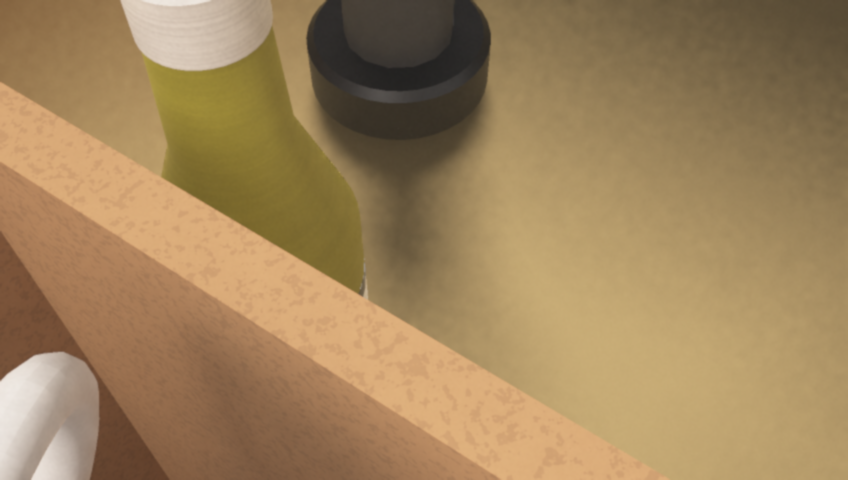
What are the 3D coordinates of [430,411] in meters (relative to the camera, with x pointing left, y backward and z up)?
(-0.001, -0.132, -0.026)

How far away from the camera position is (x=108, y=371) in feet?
0.81

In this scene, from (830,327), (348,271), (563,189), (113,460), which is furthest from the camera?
(563,189)

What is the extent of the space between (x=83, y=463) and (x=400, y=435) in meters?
0.06

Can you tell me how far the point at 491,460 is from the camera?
12.8 cm

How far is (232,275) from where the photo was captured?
0.15 m

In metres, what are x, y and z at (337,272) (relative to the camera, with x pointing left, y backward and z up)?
(0.024, -0.242, -0.009)

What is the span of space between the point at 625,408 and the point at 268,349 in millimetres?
254

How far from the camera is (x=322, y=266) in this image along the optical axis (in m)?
0.24

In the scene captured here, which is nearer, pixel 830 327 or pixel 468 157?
pixel 830 327

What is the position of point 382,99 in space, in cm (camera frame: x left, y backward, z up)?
(2.0, -42.5, 6.8)

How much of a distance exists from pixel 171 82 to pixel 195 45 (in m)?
0.01

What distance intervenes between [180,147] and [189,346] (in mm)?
53

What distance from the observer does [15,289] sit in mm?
213

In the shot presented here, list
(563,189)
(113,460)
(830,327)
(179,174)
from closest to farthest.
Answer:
(179,174), (113,460), (830,327), (563,189)

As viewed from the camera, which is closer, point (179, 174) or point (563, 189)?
point (179, 174)

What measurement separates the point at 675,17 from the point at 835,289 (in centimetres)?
18.9

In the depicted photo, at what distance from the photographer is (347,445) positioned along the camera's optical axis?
0.526 ft

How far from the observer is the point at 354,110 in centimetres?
43.7

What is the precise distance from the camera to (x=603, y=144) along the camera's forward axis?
452mm

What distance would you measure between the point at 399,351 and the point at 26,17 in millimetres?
452

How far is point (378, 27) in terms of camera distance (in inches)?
16.29

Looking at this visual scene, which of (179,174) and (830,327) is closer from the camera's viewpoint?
(179,174)
